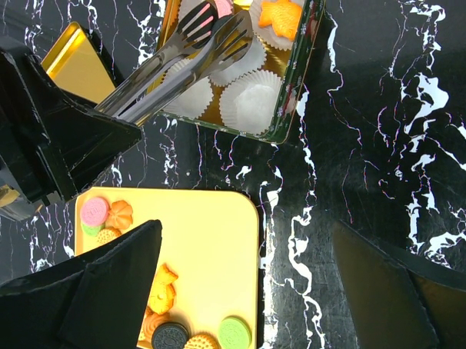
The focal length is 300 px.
If I tell someone standing where the camera is to look right of the pink cookie seen at (94, 209) to find the fish cookie seen at (281, 14), is that correct advice? yes
In the camera image, if the gripper moves a little to the left, is it moving toward or away from the pink cookie seen at (94, 209)? toward
